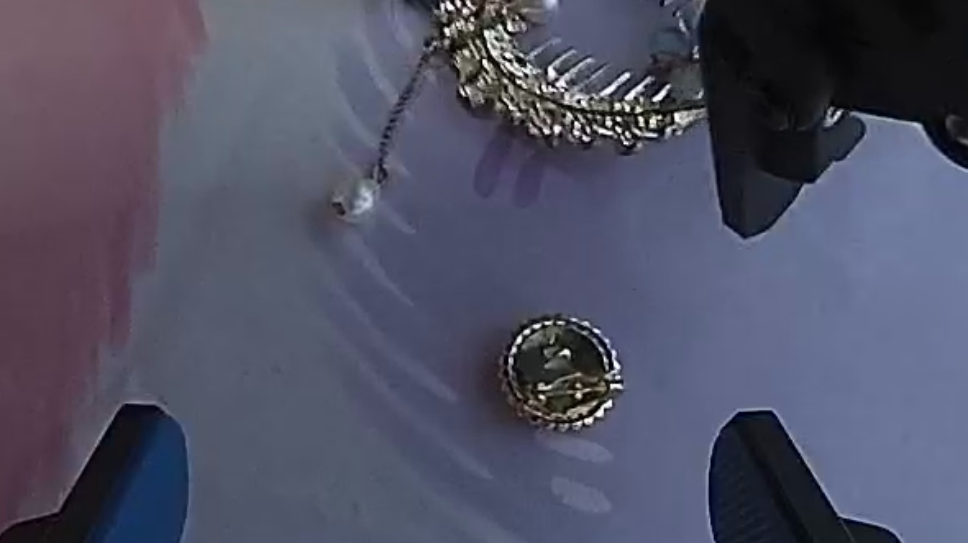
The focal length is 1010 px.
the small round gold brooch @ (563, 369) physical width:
20 millimeters
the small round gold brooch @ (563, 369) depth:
162 millimeters
